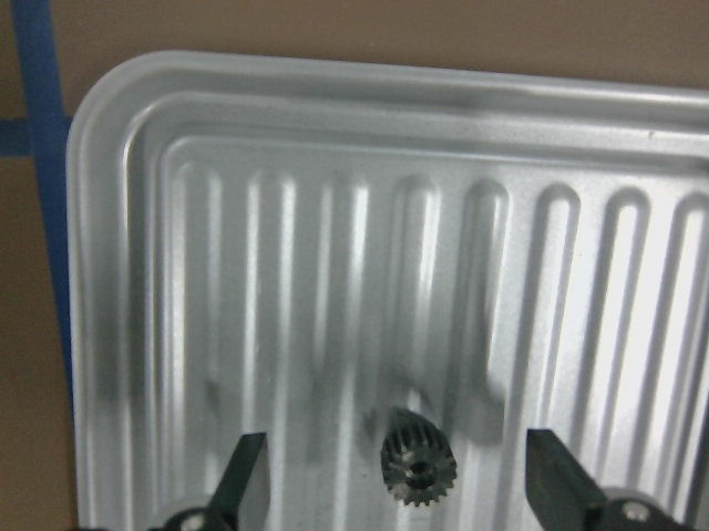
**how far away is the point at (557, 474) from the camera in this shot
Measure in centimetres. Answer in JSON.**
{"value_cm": 12.5}

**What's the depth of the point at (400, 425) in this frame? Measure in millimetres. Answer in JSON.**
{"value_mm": 156}

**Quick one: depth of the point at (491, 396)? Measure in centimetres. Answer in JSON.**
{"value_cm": 15.6}

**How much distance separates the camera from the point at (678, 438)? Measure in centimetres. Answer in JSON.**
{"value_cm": 16.1}

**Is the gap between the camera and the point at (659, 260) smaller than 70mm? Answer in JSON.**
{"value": false}

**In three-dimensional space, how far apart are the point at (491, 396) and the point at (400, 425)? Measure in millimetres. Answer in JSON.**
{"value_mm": 29}

